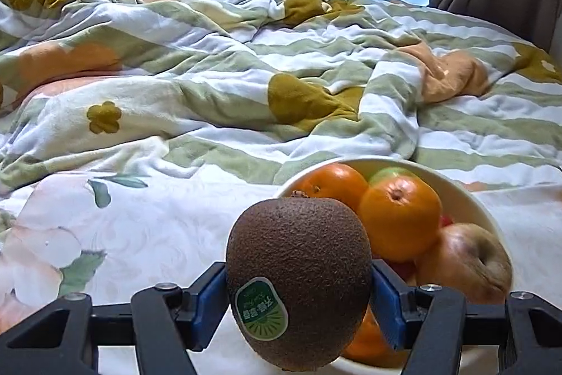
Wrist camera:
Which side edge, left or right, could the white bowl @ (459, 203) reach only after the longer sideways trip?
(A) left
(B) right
(A)
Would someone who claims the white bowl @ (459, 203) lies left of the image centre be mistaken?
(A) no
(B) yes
(B)
